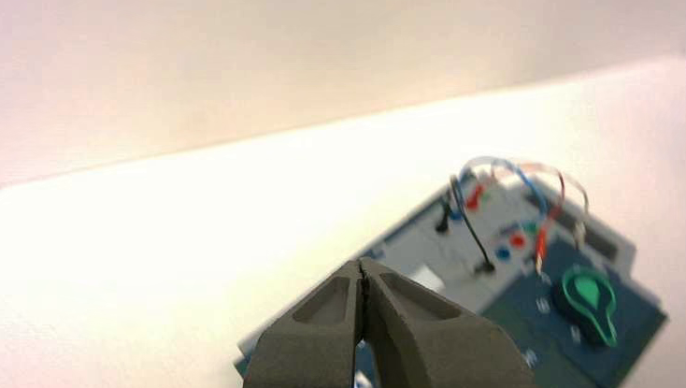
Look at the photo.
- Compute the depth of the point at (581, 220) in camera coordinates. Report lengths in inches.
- 16.1 inches.
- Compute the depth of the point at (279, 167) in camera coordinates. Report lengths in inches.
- 21.2 inches.
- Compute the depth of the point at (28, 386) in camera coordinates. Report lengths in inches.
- 14.4 inches.
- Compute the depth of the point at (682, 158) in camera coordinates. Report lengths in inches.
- 21.9 inches.
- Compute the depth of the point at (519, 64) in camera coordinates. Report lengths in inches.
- 24.5 inches.
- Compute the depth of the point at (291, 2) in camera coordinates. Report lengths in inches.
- 17.9 inches.
